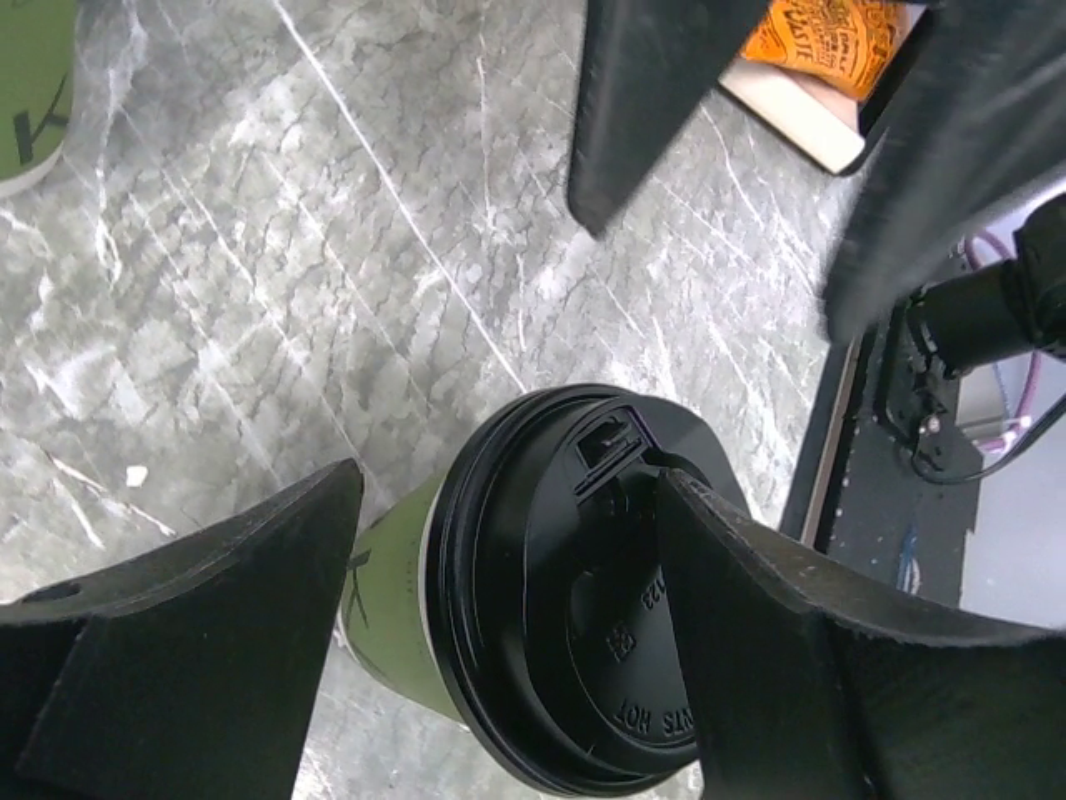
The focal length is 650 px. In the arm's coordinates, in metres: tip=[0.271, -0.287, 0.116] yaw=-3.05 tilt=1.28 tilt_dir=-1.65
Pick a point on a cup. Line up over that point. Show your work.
Cup: at (505, 604)
Spot straight below the gripper: (504, 481)
Gap right in the image ≈ -0.009 m
Gap up in the image ≈ -0.028 m
Image right, in the arm's axes = (cos(yaw), sin(yaw)) = (cos(-3.05), sin(-3.05)) = (-0.996, -0.091)
Image up, in the arm's axes = (-sin(yaw), cos(yaw)) = (0.091, -0.996)
Move = gap right · image right + gap up · image up = -0.009 · (-0.996, -0.091) + (-0.028) · (0.091, -0.996) = (0.006, 0.029) m
New position = tip + move = (0.271, -0.287) + (0.006, 0.029) = (0.277, -0.258) m
Length of the move = √(0.006² + 0.029²) = 0.030 m
Lined up to begin with (within 0.02 m)? 0.030 ≥ 0.02, so no
